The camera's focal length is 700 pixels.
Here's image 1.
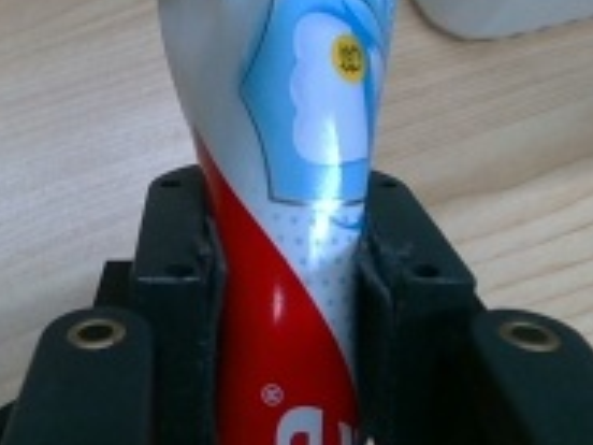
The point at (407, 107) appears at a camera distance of 22.7 cm.
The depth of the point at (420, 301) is 7.8 cm.
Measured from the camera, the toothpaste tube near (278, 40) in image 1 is 8.2 cm away.
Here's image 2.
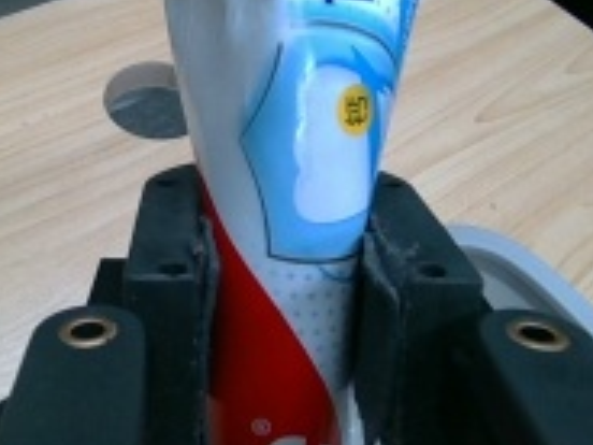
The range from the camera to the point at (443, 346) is 8.1 cm.
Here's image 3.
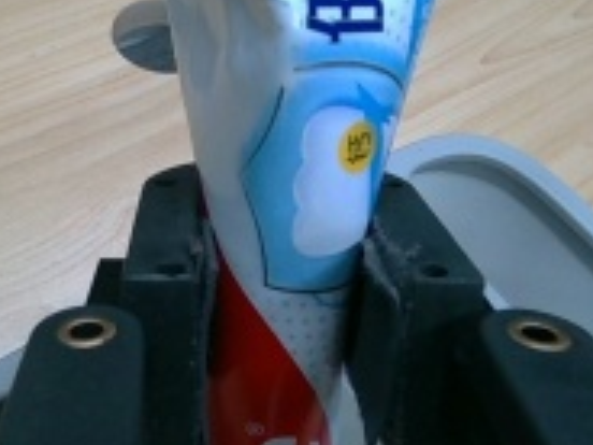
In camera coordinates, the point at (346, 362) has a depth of 9.5 cm.
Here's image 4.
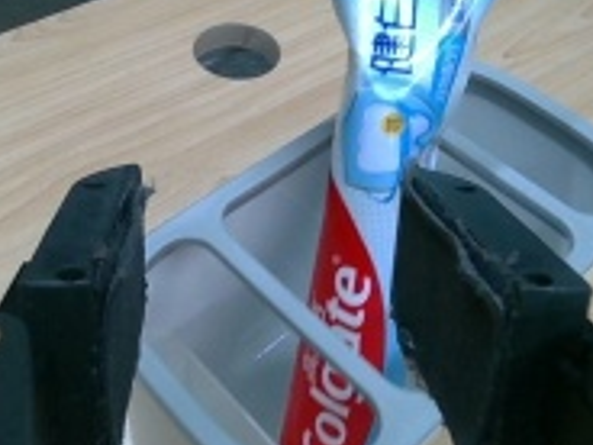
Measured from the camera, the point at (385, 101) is 17.0 cm away.
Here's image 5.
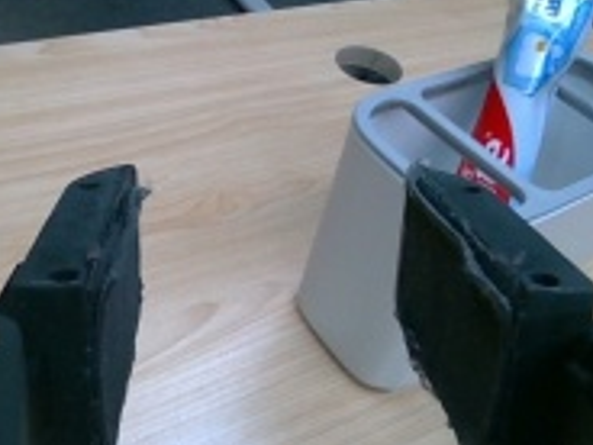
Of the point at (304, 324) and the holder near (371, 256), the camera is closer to the holder near (371, 256).
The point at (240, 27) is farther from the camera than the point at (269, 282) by 16.2 cm.
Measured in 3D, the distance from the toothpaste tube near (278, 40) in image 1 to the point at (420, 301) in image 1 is 3.4 cm.
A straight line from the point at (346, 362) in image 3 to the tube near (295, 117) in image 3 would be 3.6 cm long.
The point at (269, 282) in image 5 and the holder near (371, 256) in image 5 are 8.4 cm apart.
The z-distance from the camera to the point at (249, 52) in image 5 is 48.7 cm.
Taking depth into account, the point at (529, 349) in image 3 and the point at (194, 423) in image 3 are 3.7 cm apart.
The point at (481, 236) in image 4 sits 8.7 cm from the camera.
